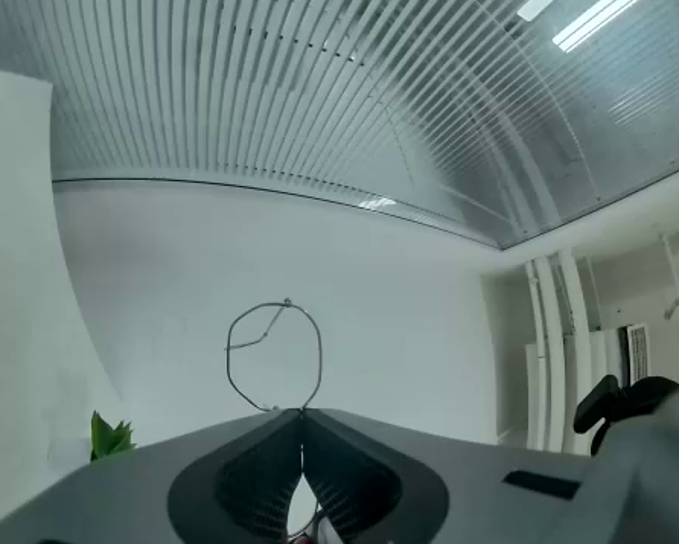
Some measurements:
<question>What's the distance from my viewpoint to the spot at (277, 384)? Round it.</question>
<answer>64 cm</answer>
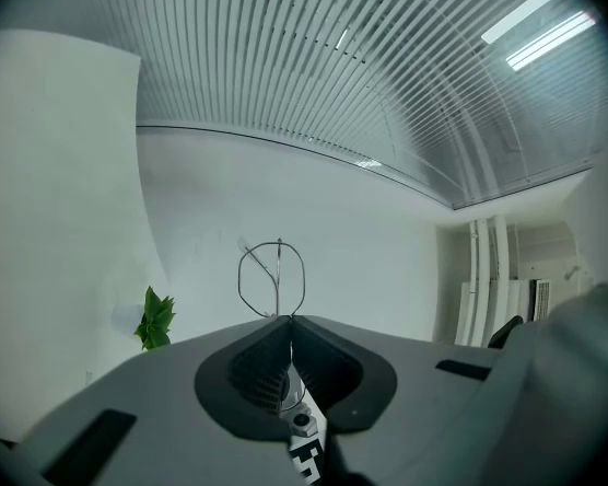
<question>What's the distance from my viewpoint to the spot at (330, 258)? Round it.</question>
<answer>79 cm</answer>
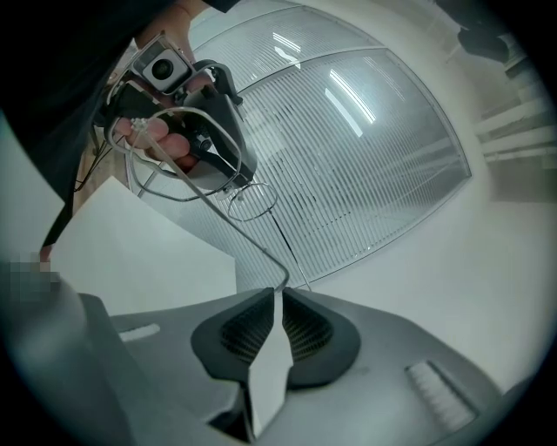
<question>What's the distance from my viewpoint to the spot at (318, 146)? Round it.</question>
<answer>52 cm</answer>
